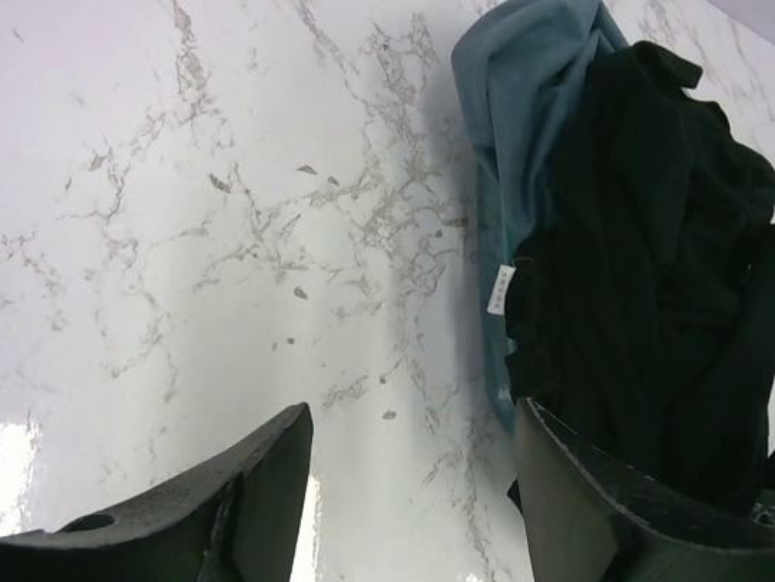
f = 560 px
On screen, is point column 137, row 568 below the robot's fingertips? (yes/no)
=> Yes.
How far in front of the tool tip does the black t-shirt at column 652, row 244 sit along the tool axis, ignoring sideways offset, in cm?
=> 17.1 cm more.
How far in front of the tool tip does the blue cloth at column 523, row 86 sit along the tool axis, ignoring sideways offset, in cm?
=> 27.7 cm more.
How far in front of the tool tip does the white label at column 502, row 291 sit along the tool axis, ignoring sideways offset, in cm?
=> 16.4 cm more.
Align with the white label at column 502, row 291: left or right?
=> Right for the white label at column 502, row 291.
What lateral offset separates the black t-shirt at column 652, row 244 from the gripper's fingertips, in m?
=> Maybe 0.139 m to the right.
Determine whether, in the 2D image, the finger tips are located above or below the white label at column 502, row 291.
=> The finger tips appear below the white label at column 502, row 291 in the 2D image.
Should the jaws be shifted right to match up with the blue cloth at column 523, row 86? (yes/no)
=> yes
